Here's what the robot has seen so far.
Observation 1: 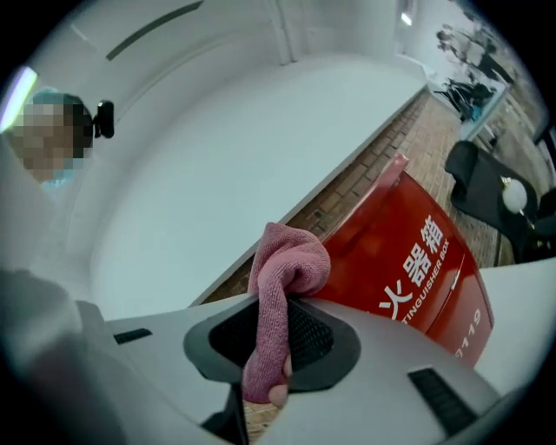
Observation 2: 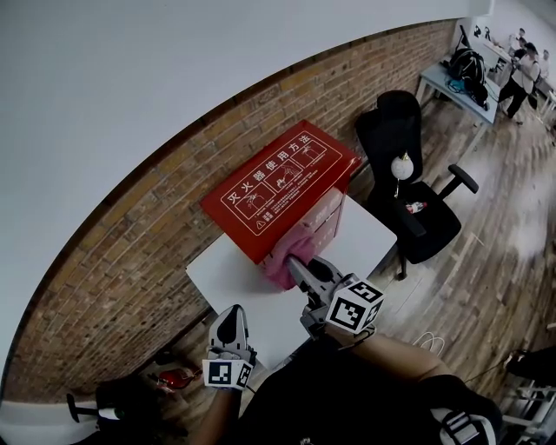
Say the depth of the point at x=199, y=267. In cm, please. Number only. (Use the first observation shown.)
45.1
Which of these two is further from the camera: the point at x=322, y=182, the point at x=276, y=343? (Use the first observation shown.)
point at x=322, y=182
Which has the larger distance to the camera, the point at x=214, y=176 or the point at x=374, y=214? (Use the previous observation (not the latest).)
point at x=214, y=176
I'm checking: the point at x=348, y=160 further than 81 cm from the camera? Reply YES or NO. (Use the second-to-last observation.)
NO
